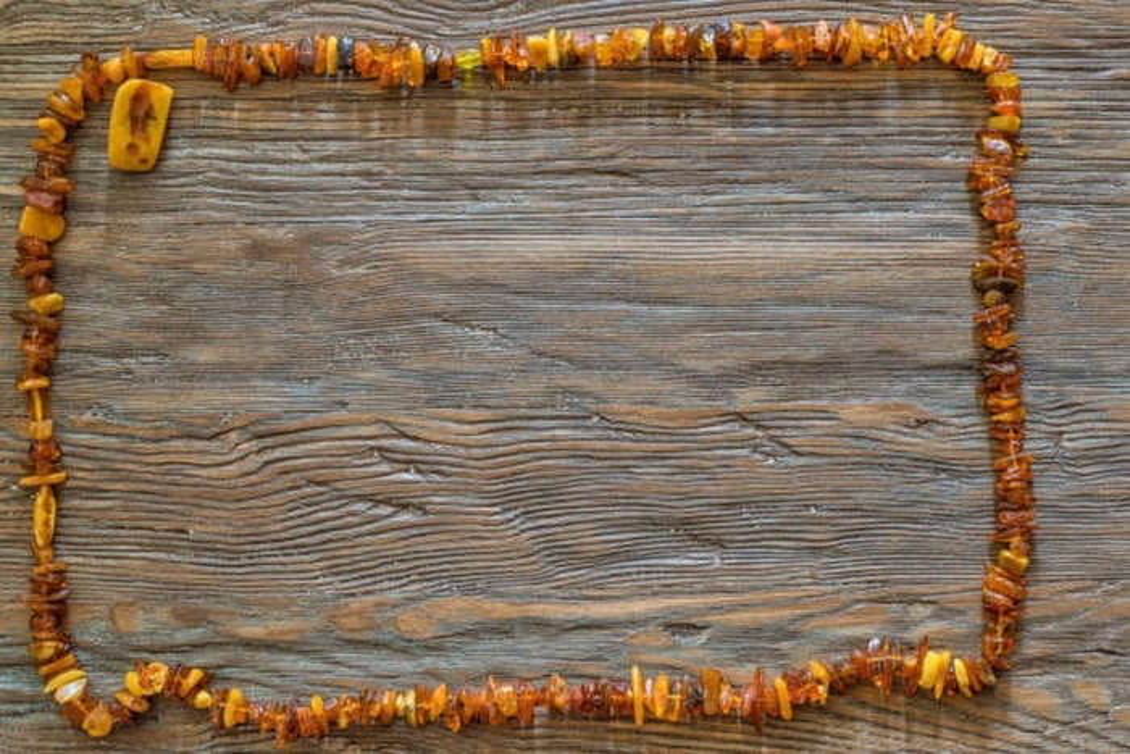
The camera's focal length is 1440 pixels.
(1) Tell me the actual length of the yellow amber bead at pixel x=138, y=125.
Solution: I'd say 2.5 cm.
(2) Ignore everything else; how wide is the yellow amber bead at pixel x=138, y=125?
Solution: Around 1.5 cm, I'd say.
